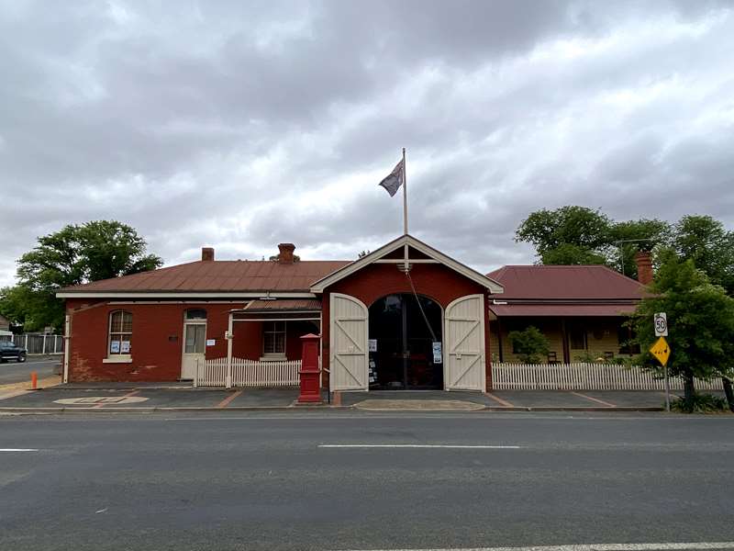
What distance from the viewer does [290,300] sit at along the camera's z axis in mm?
20953

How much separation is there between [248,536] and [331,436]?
5.05 meters

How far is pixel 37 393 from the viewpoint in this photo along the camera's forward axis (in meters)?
17.2

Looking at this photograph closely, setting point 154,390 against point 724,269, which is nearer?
point 154,390

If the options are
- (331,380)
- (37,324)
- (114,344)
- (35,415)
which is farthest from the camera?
(37,324)

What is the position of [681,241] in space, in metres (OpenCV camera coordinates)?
(31.30, -3.43, 52.03)

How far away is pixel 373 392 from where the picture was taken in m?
17.1

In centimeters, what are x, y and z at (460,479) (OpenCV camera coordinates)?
(117, 257, 657)

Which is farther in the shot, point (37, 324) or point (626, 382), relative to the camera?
point (37, 324)

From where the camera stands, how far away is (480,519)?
16.9 ft

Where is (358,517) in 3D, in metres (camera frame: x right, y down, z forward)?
(-0.09, 2.41, 5.20)

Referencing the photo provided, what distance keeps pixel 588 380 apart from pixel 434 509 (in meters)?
14.5

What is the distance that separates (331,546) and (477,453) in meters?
4.22

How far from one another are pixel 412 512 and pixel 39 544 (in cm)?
341

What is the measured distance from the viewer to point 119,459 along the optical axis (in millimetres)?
7816

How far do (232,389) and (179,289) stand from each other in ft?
17.4

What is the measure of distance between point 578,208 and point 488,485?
5615cm

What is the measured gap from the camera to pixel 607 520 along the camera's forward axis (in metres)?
5.12

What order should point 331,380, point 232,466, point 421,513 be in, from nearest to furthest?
point 421,513
point 232,466
point 331,380

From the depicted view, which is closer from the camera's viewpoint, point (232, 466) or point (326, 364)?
point (232, 466)

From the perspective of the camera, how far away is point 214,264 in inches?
1005

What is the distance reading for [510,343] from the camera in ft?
76.7

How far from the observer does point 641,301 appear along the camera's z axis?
605 inches
